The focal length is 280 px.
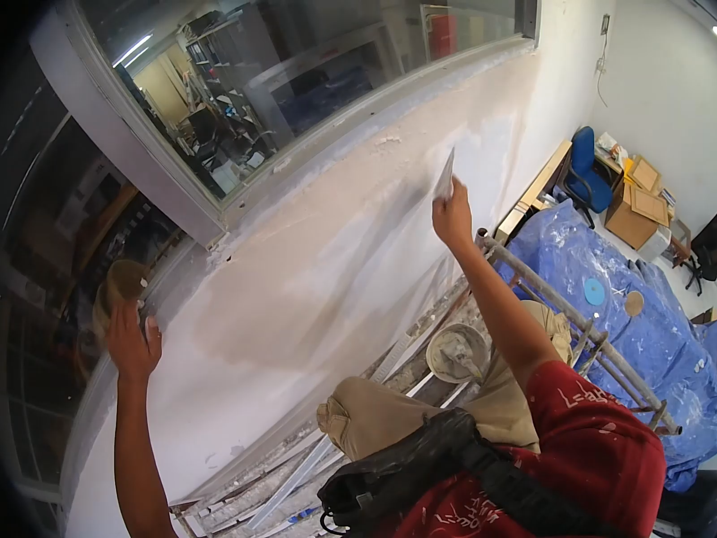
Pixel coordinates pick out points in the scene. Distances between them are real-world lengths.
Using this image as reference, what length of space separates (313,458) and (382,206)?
0.757m

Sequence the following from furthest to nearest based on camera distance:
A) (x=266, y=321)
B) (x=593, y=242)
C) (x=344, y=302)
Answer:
(x=593, y=242), (x=344, y=302), (x=266, y=321)

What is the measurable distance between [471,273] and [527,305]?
21.2cm

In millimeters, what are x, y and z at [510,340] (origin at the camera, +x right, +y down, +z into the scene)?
(241, 115, 384)

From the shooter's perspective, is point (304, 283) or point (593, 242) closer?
point (304, 283)

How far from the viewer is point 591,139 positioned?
2.056m

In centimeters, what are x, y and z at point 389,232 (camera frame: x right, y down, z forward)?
(7.3, -8.7, 65.9)

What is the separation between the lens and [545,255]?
1.171 metres

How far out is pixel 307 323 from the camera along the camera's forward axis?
2.116 feet

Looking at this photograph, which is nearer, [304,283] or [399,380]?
[304,283]

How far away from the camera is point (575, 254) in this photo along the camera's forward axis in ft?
3.962

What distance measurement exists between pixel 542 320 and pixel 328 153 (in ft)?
1.743

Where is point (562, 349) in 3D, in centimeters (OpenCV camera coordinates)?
(42.1, 16.9, 44.1)

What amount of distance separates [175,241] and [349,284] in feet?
1.376

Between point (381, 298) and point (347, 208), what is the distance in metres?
0.440

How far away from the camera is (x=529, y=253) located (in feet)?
4.008

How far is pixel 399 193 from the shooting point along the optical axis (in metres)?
0.574

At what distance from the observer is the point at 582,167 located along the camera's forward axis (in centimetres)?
204.6

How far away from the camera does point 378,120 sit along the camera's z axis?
15.65 inches

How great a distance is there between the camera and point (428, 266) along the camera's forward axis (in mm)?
990

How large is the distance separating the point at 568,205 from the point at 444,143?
1.419 m

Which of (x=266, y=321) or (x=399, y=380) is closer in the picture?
(x=266, y=321)

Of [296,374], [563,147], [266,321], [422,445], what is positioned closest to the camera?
[422,445]
